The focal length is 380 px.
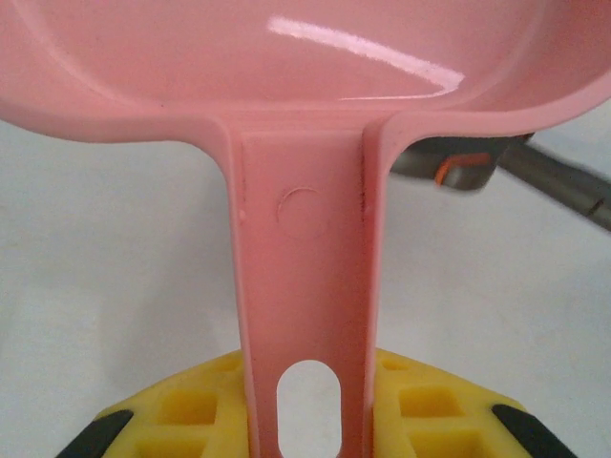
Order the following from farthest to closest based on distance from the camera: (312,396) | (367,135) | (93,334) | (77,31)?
1. (312,396)
2. (93,334)
3. (77,31)
4. (367,135)

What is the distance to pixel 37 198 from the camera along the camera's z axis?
240 mm

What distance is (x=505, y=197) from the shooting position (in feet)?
1.367

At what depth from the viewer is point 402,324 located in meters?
0.294

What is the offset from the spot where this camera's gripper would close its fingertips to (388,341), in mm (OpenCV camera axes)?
(60, 50, 189)

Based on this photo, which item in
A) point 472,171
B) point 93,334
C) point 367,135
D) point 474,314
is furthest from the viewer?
point 474,314

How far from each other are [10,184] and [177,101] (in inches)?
8.63

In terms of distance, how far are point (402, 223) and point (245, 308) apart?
292 mm

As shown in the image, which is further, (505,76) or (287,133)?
(505,76)

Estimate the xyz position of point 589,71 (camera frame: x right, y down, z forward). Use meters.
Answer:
(0.053, -0.029, 0.069)

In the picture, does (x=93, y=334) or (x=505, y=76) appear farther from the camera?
(x=93, y=334)

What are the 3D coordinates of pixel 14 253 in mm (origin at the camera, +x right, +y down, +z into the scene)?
(-174, 15, 221)

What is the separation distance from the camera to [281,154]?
0.208 feet

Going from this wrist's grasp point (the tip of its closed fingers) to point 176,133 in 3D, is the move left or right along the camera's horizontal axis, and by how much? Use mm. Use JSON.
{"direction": "left", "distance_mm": 21}

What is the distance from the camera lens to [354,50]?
0.090 m

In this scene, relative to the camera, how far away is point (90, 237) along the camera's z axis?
0.790 ft

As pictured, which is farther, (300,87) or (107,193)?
(107,193)

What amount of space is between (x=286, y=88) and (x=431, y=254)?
0.280m

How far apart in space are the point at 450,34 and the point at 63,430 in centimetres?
24.3

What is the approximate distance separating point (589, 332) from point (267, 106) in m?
0.419

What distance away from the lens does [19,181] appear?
24.1cm

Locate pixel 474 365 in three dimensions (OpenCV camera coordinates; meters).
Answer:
(0.136, 0.111, 0.300)

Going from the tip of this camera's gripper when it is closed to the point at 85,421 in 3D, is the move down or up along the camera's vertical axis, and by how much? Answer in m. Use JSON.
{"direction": "down", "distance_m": 0.067}

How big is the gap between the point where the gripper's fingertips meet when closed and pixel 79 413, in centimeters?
17.2

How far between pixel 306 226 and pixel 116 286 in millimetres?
207

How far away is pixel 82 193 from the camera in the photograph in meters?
0.252

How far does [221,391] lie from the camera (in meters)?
0.072
